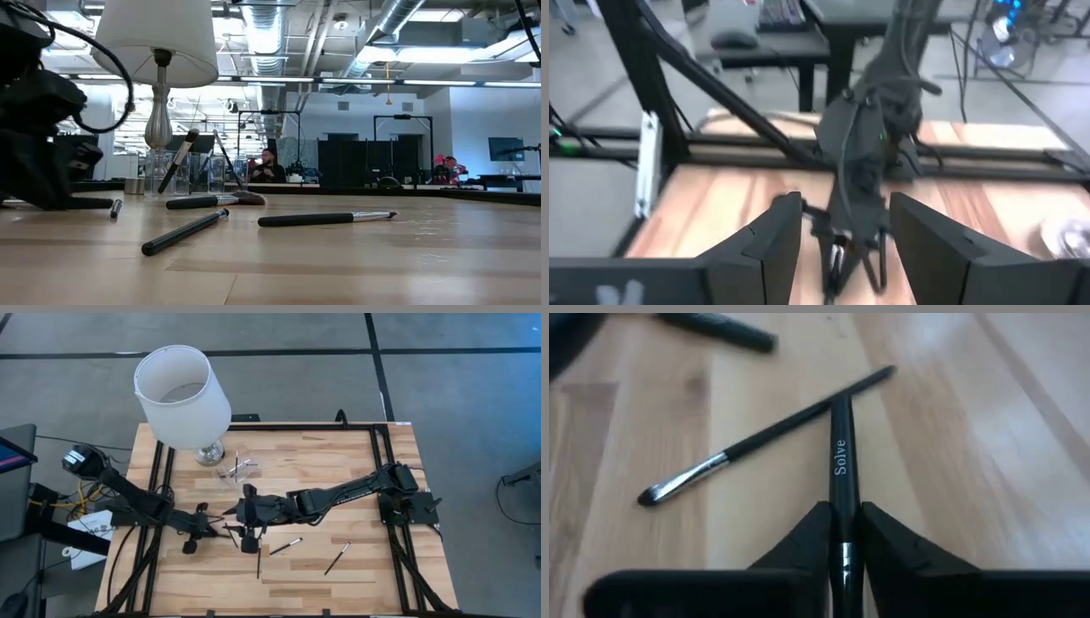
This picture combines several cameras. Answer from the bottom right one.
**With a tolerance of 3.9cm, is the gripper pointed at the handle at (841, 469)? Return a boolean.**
true

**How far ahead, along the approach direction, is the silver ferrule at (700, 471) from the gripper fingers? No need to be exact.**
Projected onto the approach axis, the distance from the fingertips to the silver ferrule at (700, 471) comes to 0.01m.

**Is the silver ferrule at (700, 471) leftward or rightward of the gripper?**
The lateral correction needed for the silver ferrule at (700, 471) is to the left.

